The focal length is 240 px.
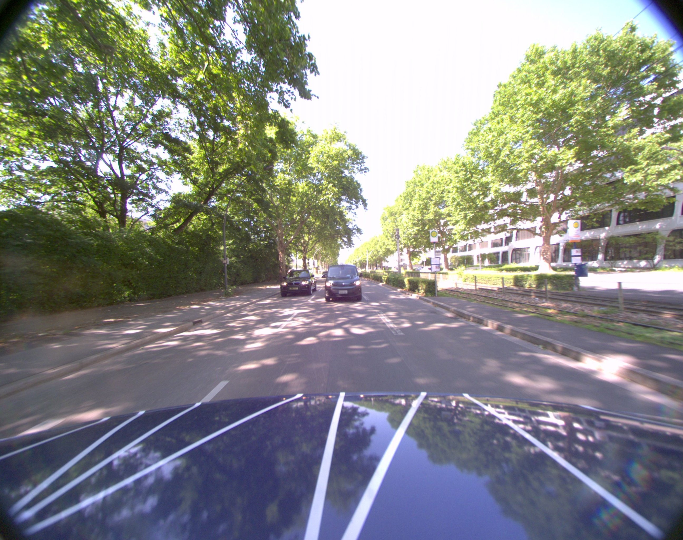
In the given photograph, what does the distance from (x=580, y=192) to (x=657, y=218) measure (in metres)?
11.8

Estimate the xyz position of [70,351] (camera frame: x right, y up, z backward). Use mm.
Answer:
(-5931, -1701, -5219)

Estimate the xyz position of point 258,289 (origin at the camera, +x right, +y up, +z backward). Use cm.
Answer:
(-742, -152, -2121)

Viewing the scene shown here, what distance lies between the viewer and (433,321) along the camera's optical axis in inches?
296

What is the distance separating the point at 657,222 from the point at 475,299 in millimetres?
32480

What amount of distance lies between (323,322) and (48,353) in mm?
6081

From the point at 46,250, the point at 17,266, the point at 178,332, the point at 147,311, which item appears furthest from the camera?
the point at 147,311

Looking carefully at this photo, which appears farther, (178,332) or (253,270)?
(253,270)

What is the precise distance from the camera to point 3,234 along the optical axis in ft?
25.4

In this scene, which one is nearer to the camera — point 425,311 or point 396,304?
point 425,311

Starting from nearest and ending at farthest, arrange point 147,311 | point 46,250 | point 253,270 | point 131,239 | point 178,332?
point 178,332 → point 46,250 → point 147,311 → point 131,239 → point 253,270

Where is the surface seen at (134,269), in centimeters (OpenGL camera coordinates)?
(-1087, 18, -1249)

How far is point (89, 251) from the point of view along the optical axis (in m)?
9.76

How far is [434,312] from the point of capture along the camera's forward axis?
8.91 meters

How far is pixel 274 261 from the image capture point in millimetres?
37260

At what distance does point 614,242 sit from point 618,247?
0.98m

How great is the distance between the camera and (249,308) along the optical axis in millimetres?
11575

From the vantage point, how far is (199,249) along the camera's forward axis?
18200mm

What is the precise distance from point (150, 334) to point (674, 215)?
1740 inches

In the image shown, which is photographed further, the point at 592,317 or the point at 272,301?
the point at 272,301

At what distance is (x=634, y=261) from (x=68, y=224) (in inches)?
1939

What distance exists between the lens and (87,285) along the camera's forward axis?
9.87 meters

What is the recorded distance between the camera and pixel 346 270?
501 inches
